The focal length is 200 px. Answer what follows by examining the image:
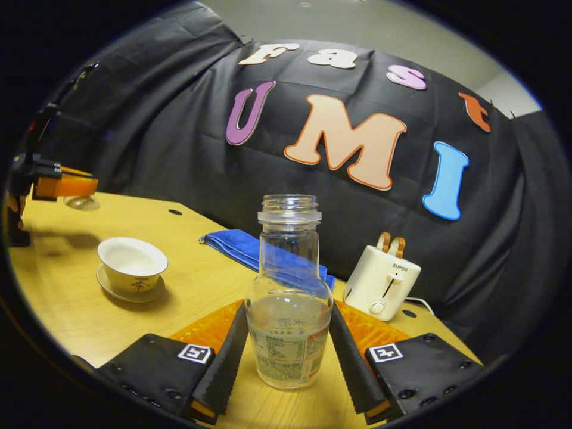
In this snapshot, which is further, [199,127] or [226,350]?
[199,127]

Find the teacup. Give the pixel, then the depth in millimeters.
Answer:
[131, 262], 166 millimeters

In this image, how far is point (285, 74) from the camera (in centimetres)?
68.4

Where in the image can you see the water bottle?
(289, 351)

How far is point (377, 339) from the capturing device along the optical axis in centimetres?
7.5

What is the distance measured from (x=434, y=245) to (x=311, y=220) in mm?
597

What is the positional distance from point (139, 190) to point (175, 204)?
368 millimetres

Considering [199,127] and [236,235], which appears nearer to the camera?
[236,235]

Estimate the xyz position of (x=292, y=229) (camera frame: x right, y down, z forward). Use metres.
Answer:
(0.004, 0.009, 0.107)

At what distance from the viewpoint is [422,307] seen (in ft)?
1.52

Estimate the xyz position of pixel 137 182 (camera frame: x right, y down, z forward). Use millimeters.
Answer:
(-902, -226, 890)

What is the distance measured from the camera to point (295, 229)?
10.7 centimetres

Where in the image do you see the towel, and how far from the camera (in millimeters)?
(243, 245), 520 millimeters

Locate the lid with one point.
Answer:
(81, 203)

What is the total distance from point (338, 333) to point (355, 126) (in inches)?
26.36

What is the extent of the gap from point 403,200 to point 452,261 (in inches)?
12.22

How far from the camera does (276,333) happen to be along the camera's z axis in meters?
0.10

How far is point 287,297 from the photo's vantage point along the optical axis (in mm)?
103

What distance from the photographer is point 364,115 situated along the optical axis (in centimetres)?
55.8

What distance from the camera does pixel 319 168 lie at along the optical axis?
60.1 centimetres

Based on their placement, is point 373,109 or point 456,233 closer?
point 456,233
